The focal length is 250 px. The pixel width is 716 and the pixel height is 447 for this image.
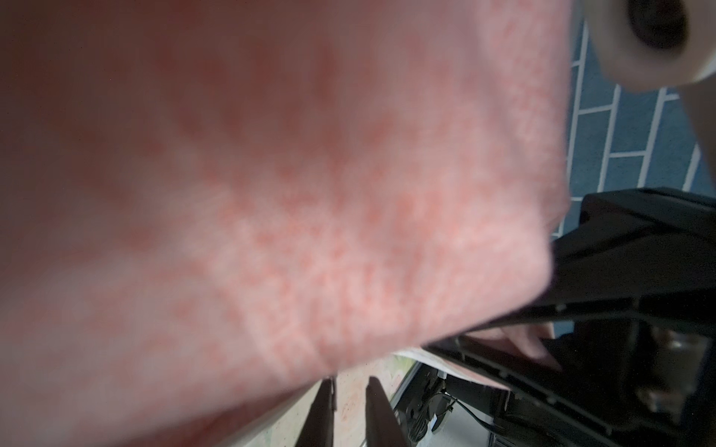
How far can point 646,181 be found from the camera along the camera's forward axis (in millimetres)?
346

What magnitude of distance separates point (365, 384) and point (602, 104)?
0.46 m

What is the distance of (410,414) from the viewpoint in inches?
10.28

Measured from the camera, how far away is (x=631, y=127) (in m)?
0.34

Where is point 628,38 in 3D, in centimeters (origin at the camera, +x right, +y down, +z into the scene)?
(6.9, -4.5, 6.2)

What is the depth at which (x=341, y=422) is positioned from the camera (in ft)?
0.63

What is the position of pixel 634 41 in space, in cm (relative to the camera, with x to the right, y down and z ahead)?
(6.9, -4.4, 6.2)

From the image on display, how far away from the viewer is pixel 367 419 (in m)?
0.08

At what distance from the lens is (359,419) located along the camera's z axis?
208 mm

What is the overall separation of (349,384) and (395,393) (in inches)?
3.37

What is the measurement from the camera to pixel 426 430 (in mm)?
307

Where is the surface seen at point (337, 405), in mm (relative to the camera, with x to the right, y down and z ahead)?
(-12, 121, 185)

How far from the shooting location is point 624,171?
0.36m

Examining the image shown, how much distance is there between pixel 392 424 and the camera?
0.07m

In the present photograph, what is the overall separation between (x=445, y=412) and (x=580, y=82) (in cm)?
47.8

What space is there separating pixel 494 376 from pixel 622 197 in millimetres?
82
